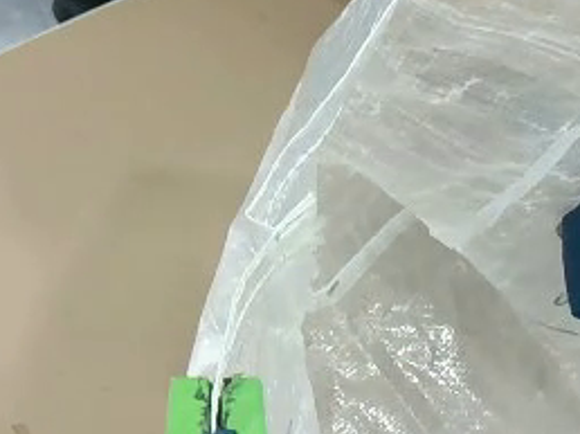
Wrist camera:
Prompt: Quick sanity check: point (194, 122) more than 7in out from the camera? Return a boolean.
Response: True

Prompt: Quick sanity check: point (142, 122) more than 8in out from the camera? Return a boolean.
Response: True

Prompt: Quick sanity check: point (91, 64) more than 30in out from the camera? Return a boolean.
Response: False

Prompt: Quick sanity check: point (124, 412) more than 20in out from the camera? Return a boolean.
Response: False

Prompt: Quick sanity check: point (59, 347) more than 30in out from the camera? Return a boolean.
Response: False

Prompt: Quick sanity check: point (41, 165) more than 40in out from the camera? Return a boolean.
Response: False

